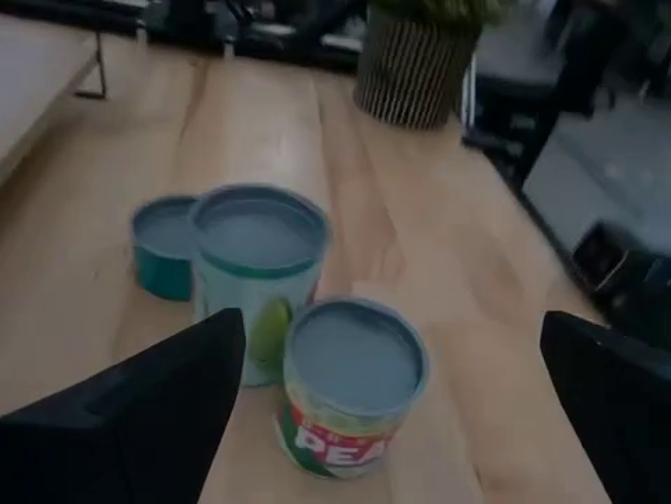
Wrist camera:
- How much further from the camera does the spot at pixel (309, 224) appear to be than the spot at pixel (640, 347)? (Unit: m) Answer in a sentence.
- Compared with the spot at pixel (640, 347), the spot at pixel (309, 224) is farther from the lens by 0.152 m.
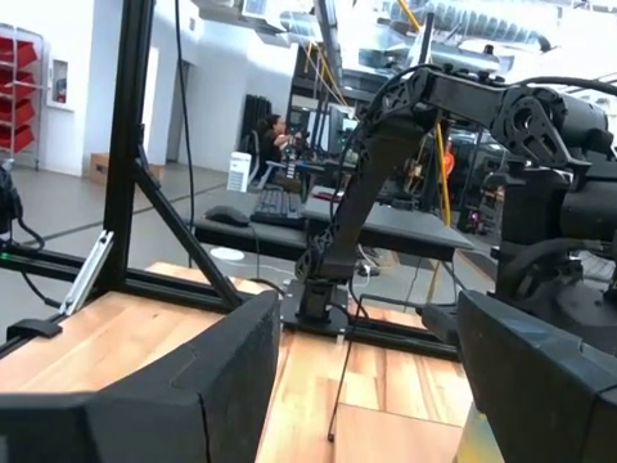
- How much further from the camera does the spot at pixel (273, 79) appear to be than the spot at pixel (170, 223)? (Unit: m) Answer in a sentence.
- Compared with the spot at pixel (170, 223), the spot at pixel (273, 79) is farther from the lens by 4.405 m.
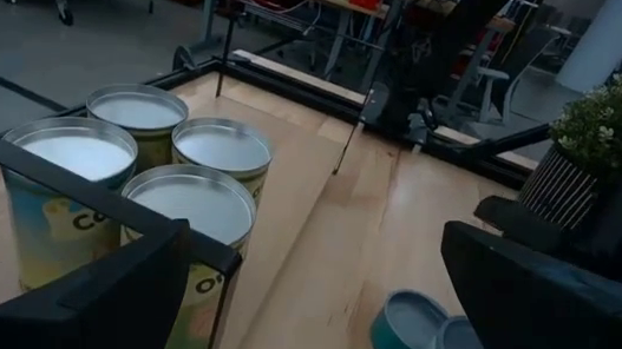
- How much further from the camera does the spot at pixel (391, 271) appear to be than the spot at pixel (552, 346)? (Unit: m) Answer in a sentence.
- Compared with the spot at pixel (552, 346), the spot at pixel (391, 271) is farther from the lens by 0.348 m.
